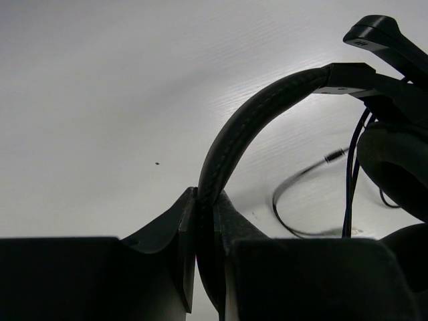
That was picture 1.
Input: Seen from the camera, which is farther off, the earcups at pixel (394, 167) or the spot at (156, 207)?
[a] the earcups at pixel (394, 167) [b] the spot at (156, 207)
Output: b
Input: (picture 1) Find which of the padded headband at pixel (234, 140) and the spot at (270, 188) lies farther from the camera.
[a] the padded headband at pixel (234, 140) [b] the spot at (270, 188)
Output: b
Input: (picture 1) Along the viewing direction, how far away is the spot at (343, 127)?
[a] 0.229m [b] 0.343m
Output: b
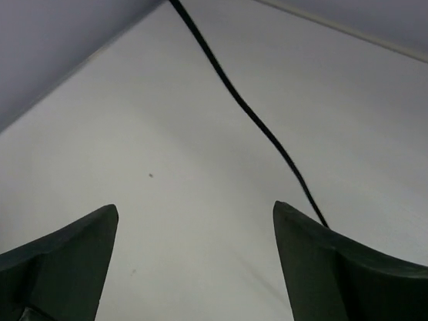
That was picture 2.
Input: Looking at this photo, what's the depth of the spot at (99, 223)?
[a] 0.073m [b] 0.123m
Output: b
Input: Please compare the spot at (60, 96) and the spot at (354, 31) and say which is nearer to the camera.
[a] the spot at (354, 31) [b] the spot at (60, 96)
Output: a
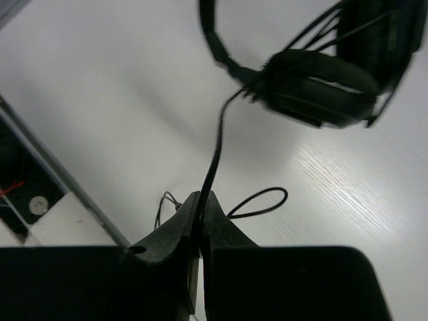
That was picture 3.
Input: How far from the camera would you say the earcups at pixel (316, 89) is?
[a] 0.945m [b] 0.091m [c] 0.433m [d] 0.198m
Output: d
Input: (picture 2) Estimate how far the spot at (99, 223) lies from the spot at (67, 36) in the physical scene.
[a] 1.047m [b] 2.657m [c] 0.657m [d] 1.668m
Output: c
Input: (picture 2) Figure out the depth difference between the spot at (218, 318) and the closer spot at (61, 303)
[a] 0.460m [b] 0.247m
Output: b
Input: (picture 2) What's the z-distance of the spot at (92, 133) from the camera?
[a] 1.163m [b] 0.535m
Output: b
